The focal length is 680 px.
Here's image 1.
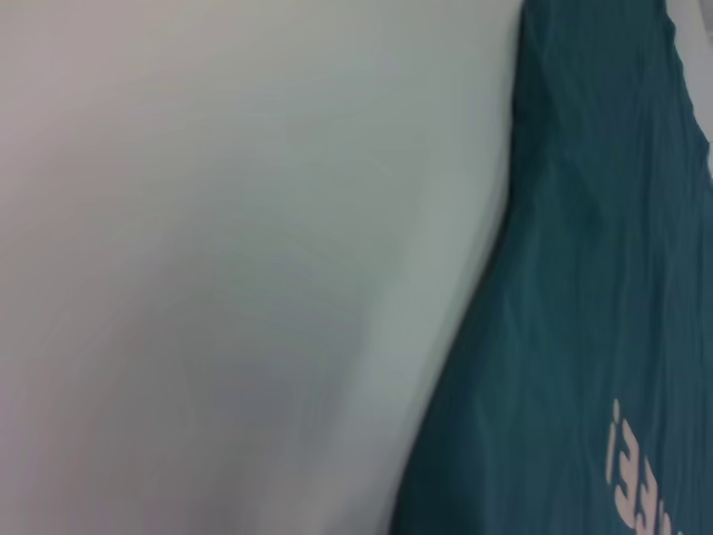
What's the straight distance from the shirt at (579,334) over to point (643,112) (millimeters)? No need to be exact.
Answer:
267 mm
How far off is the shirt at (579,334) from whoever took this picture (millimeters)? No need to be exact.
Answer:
331 mm
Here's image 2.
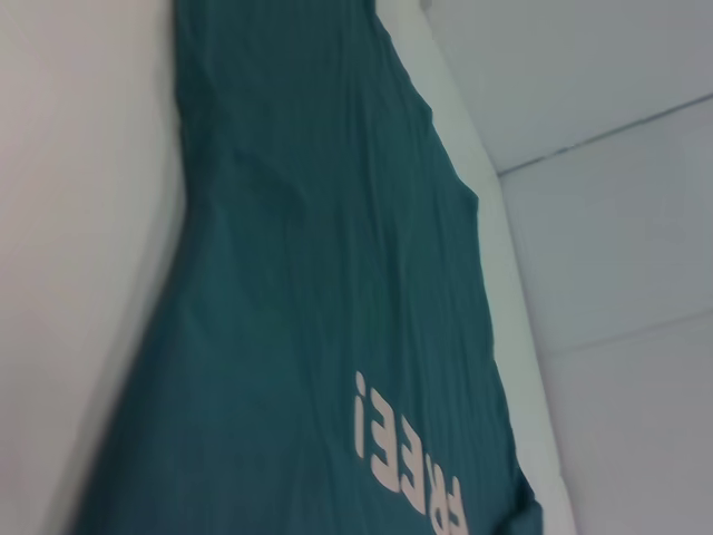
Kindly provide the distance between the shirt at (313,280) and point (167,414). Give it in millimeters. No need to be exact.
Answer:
157 mm
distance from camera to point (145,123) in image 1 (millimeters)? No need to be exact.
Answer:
137 mm
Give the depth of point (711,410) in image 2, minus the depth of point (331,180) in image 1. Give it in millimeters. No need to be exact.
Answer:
727 mm
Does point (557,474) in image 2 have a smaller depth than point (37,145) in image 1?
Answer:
No
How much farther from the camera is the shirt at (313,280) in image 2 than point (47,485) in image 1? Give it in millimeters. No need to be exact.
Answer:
246 mm
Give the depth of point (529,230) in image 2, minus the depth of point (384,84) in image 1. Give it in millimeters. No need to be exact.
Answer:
968 mm
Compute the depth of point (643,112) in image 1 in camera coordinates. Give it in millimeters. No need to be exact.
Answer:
521 mm
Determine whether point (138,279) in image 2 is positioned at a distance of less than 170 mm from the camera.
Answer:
No
